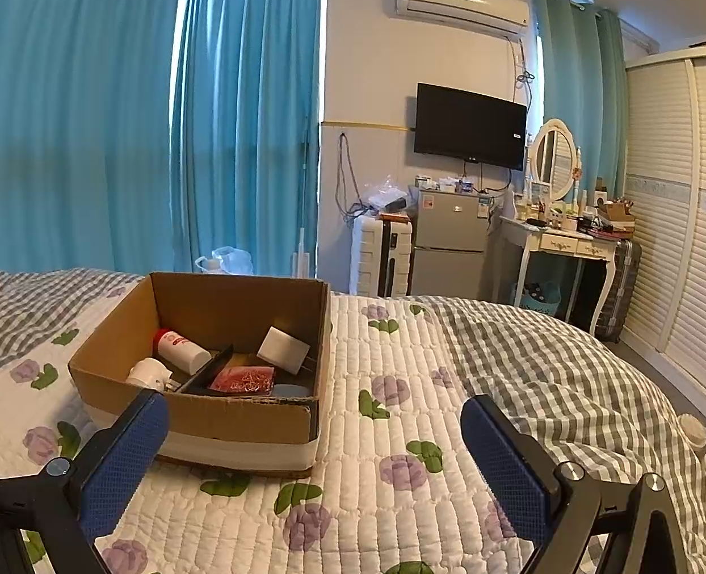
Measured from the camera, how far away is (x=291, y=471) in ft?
0.90

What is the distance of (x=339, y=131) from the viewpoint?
6.471 ft

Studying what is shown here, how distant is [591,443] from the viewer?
26.5cm

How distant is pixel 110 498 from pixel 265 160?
2219mm

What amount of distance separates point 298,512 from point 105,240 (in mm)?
1563

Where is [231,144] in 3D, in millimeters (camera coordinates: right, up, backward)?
(-760, 918, -2012)

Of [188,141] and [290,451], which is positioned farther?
[188,141]

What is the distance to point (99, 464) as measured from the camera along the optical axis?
2.22 inches

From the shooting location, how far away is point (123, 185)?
140.6cm

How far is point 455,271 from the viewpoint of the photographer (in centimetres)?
183.9

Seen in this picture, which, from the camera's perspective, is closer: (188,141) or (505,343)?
(505,343)

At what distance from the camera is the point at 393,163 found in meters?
2.02

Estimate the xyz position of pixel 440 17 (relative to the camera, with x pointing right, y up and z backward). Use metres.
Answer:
(0.608, 1.700, -1.688)

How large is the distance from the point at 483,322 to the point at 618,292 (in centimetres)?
203.9

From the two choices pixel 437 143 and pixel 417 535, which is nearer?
pixel 417 535

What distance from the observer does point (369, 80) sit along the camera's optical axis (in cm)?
187.0

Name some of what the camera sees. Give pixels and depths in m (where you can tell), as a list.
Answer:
- white block [284, 349]: 0.394 m
- open cardboard box [238, 416]: 0.232 m
- red cap [159, 336]: 0.384 m
- red packet [242, 379]: 0.354 m
- grey checked blanket [545, 359]: 0.392 m
- louvred wardrobe [704, 228]

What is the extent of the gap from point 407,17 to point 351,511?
7.971 ft
